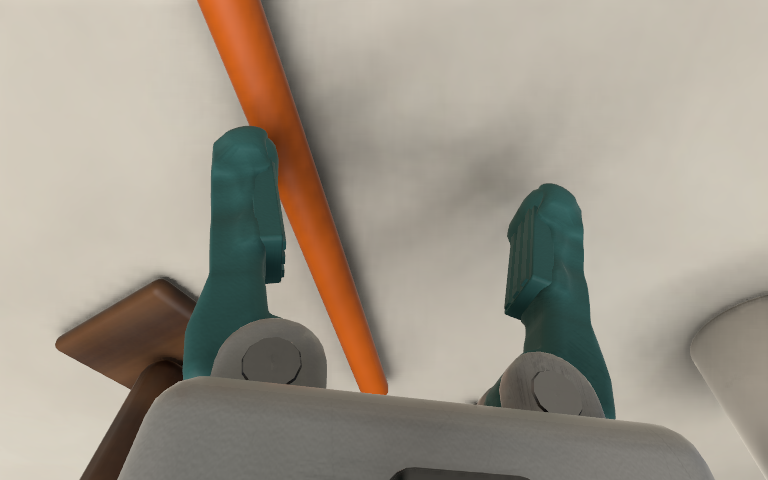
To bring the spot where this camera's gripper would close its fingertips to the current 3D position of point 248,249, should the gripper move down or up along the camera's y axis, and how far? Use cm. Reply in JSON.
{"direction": "down", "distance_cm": 1.9}

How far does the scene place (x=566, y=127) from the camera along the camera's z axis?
135 mm

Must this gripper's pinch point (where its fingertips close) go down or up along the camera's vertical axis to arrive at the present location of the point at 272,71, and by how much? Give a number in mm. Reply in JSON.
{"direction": "up", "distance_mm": 32}

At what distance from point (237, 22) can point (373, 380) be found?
0.17m

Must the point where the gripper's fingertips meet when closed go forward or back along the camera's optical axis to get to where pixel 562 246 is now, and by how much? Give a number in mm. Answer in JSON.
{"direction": "back", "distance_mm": 18}

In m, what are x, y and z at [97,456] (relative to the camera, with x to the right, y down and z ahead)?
(-0.124, 0.093, 0.172)

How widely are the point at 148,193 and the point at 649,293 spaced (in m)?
0.22

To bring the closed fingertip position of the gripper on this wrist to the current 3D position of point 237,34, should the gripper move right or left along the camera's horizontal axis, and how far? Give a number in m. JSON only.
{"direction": "left", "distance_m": 0.044}

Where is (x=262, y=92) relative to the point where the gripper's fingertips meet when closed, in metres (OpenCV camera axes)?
(-0.041, -0.026, -0.006)

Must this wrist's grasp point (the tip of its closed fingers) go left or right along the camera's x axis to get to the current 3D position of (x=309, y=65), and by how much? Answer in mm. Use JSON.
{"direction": "left", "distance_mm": 29}

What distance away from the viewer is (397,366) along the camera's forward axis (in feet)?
0.74

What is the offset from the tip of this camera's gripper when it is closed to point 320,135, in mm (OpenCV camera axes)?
(-28, -20, 18)

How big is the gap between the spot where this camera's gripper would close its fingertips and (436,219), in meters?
0.04

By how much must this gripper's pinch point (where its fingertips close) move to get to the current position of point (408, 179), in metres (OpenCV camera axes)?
(0.004, -0.006, 0.028)

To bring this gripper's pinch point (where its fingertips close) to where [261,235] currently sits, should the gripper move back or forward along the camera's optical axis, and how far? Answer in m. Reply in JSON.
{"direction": "back", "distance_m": 0.037}

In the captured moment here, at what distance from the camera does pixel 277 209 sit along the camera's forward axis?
9.1 centimetres

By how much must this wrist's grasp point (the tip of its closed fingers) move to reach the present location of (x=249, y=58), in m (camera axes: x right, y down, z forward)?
(-0.042, -0.033, -0.012)

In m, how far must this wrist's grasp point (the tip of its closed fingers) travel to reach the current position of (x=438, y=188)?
0.03

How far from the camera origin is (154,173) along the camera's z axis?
0.15 m
